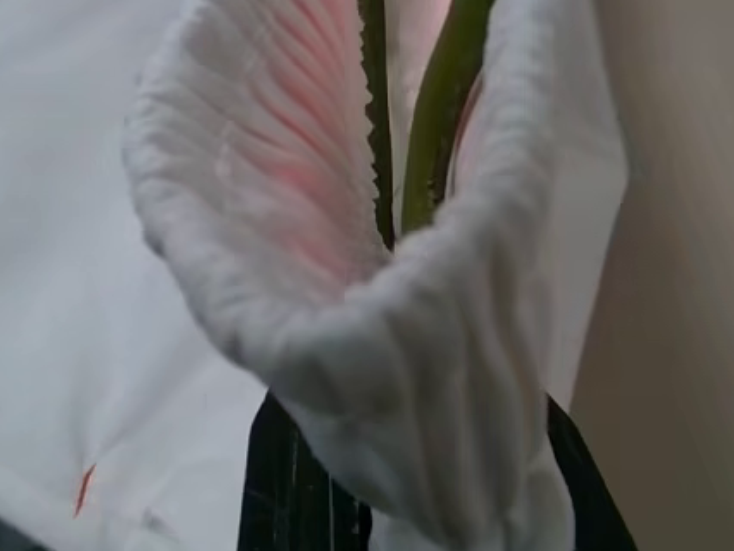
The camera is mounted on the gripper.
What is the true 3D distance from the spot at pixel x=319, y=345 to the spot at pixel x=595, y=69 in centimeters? 11.9 cm
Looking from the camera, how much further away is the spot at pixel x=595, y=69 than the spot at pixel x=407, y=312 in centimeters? 8.8 cm
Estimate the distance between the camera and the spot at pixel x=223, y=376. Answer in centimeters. 13.1 cm
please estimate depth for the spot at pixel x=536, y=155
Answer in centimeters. 7.4 cm
